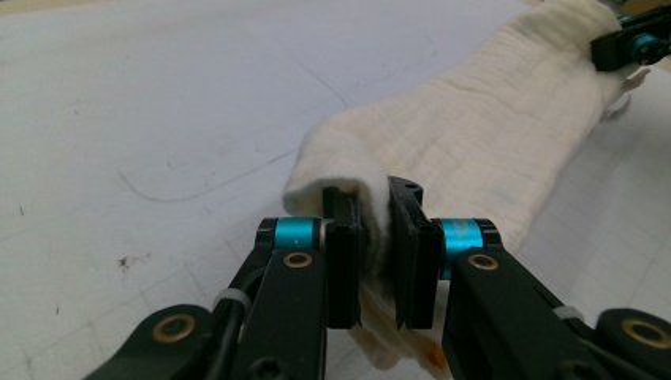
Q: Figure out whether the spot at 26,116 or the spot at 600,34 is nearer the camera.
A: spot at 26,116
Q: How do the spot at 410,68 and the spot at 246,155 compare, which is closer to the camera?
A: spot at 246,155
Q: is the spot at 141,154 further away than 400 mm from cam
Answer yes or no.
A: no
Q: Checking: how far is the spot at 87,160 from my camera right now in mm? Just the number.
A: 181
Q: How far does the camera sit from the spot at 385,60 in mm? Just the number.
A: 287
